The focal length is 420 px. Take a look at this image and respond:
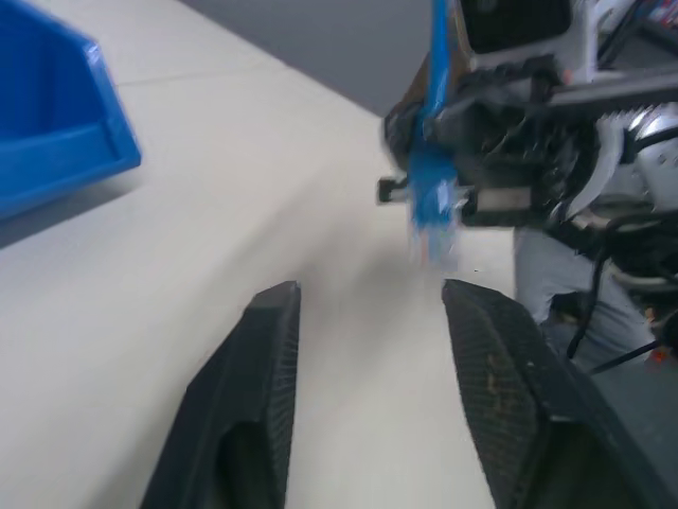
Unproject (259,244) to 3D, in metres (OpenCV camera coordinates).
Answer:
(-0.050, -0.007, 0.261)

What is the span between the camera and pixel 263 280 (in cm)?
23.9

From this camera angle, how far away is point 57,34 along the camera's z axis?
202 millimetres

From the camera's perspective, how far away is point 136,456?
144 millimetres

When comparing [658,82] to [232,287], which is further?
[232,287]

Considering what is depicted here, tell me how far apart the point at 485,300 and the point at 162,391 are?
0.138m

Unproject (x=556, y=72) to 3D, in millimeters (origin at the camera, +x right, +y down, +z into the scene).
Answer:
(74, -63, 141)

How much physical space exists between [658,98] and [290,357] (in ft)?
0.445

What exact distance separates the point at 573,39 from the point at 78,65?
0.225m

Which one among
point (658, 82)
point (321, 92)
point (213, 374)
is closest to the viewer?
point (213, 374)

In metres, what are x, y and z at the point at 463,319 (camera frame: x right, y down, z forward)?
(0.026, 0.013, 0.088)

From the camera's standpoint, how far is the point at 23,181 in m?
0.174

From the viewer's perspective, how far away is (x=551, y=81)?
0.139 metres

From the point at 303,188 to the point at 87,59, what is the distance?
6.75 inches

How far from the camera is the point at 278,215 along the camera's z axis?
29.3 centimetres

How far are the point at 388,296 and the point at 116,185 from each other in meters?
0.180

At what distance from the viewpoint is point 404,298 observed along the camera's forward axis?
282mm

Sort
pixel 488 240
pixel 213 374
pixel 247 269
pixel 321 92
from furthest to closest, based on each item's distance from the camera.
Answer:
pixel 321 92, pixel 488 240, pixel 247 269, pixel 213 374

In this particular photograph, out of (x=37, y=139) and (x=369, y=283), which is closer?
(x=37, y=139)

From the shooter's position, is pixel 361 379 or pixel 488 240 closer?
pixel 361 379

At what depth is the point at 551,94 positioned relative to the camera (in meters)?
0.133

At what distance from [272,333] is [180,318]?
138mm

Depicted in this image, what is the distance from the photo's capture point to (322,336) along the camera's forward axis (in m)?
0.224
